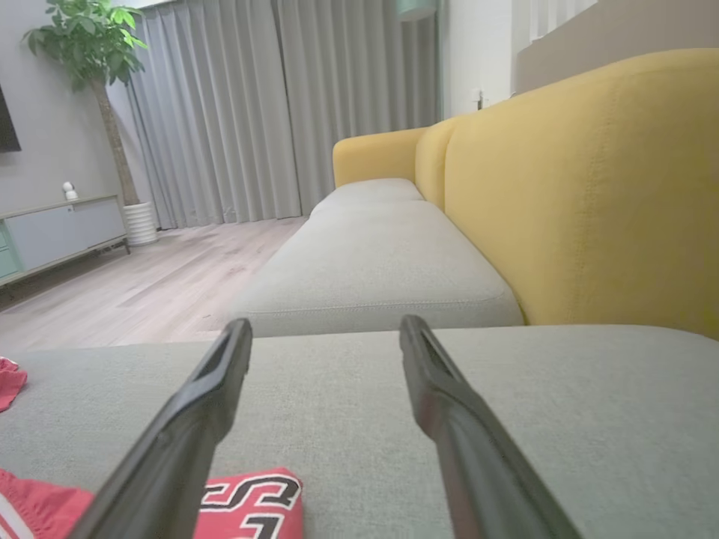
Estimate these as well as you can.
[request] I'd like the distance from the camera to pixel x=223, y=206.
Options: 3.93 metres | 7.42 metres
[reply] 3.93 metres
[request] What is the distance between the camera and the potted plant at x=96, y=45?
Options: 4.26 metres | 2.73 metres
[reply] 2.73 metres
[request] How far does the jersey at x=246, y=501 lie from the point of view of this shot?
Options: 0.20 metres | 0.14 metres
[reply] 0.20 metres
